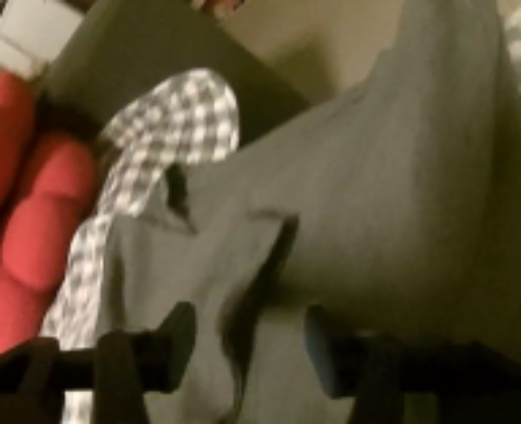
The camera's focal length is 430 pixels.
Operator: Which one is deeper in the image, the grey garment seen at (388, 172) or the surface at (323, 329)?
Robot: the grey garment seen at (388, 172)
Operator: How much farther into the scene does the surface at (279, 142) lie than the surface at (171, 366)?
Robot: 0.165 m
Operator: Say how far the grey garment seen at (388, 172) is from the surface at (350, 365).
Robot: 0.086 m
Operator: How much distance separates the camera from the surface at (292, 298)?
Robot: 0.166 m
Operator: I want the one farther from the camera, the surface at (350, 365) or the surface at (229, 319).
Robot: the surface at (229, 319)
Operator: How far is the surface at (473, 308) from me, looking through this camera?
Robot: 0.116 m
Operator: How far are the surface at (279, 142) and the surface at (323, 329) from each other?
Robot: 0.170 m
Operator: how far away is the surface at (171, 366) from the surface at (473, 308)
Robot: 0.089 m
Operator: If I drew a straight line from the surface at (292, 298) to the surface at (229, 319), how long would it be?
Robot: 0.029 m
